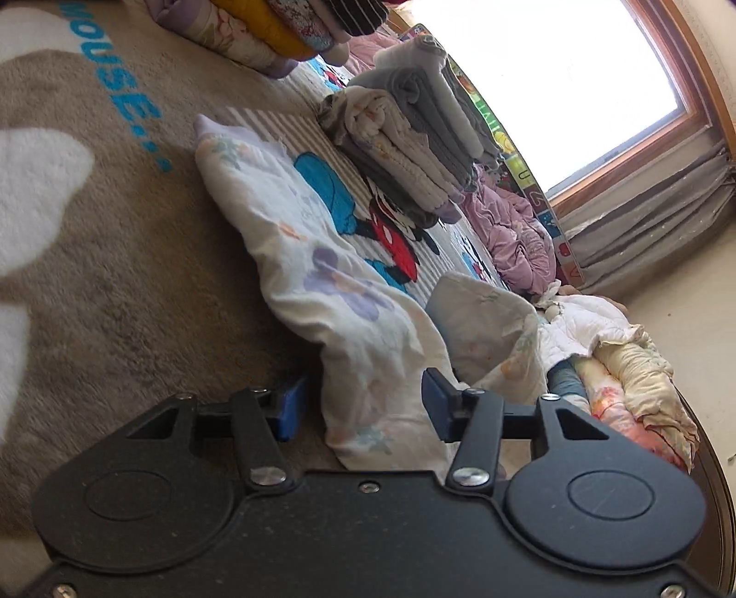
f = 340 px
Input: Say the depth of the point at column 465, row 158.
Output: Roughly 46.8cm
Input: Say the depth of the point at column 395, row 183.
Output: Roughly 45.8cm
Input: Say the depth of the point at column 607, row 179.
Output: Roughly 150.4cm
Input: Say the depth of the point at column 572, row 48.
Output: Roughly 127.7cm
Input: Say the depth of the point at column 111, row 357.
Output: Roughly 8.3cm
Input: Say the depth of the point at column 158, row 127.
Output: Roughly 14.3cm
Input: Give the depth of the point at column 197, row 537 relative to the camera.
Output: Roughly 4.1cm
Input: Estimate the real-world distance between the point at column 465, row 158 and the point at column 111, row 357.
Output: Roughly 49.8cm
